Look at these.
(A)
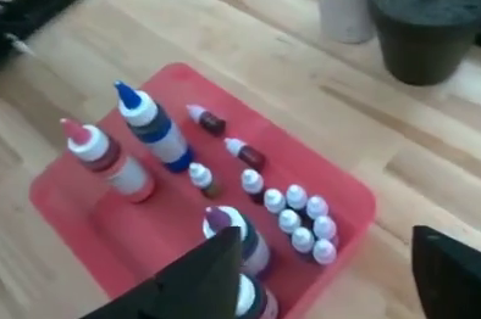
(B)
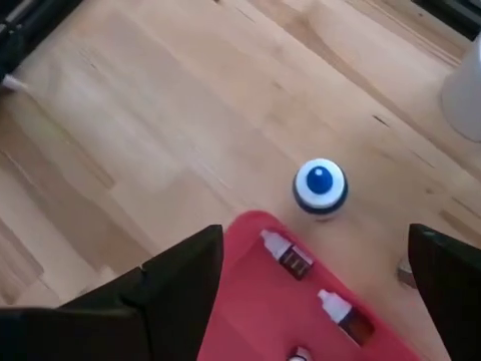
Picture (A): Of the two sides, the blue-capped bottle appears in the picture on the left.
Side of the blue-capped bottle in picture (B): right.
